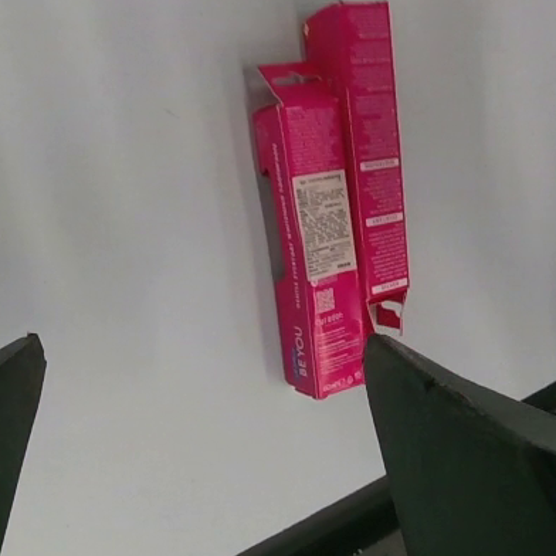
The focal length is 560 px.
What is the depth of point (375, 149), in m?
0.298
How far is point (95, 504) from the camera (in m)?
0.288
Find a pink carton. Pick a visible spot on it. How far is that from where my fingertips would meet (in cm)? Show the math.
Where the fingertips would meet: at (200, 349), depth ≈ 14.9 cm
Pink carton: at (298, 129), depth ≈ 28.0 cm
Forward = object depth − fingertip depth = 28.0 − 14.9 = 13.1 cm
Right of the fingertips ≈ 4.8 cm
Down from the fingertips ≈ -9.6 cm
Straight-line distance = √(forward² + right² + down²) = √(13.1² + 4.8² + (-9.6)²) = 16.9 cm
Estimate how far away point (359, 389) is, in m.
0.357
